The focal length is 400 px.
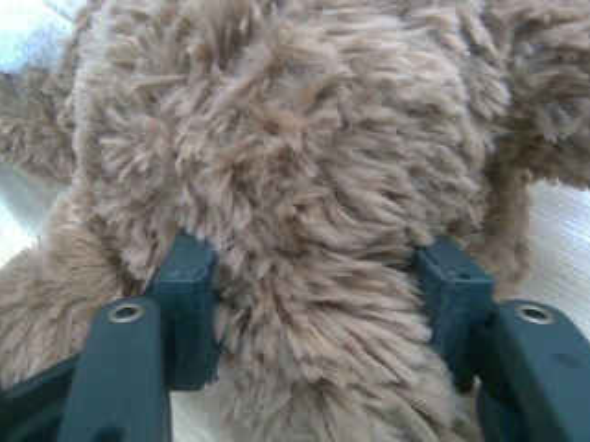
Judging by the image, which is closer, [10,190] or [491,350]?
[491,350]

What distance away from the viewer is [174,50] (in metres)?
0.08

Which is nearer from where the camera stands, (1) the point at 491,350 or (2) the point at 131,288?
(1) the point at 491,350

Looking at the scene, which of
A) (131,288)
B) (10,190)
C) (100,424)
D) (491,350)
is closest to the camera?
(100,424)

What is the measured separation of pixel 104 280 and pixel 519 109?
0.10 meters

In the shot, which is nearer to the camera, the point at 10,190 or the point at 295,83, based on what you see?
the point at 295,83

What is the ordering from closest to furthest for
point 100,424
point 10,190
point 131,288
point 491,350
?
point 100,424 → point 491,350 → point 131,288 → point 10,190

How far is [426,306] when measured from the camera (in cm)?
7.9

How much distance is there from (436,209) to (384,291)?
2.2cm

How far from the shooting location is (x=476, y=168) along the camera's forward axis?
0.09 meters

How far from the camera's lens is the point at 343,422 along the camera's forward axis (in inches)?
2.83

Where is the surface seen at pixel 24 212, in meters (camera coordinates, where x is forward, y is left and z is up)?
(0.200, 0.141, 0.004)

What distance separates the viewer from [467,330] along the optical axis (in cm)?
7.5

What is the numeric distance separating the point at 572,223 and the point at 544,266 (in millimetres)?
26

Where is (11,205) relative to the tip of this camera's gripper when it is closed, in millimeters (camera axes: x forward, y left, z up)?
(91, 153, 15)

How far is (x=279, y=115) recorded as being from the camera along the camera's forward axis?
0.08 m

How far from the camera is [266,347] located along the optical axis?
0.254ft

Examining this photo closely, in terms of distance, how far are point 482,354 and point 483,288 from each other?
0.46 inches

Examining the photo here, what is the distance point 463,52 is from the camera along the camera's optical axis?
8.2 cm

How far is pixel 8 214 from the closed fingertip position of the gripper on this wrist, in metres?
0.18

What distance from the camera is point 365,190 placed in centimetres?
8.2

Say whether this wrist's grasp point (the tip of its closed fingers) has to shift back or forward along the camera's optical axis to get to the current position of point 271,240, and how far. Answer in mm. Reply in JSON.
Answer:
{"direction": "back", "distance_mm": 31}

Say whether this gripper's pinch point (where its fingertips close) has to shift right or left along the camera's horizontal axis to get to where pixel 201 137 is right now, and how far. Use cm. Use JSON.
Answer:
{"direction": "left", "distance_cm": 2.1}

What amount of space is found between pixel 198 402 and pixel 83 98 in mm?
89

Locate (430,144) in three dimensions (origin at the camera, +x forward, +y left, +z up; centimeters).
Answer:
(8.2, -2.7, 1.5)

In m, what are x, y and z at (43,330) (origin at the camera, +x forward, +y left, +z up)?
(0.086, 0.056, -0.024)

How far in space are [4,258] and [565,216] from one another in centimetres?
25.0
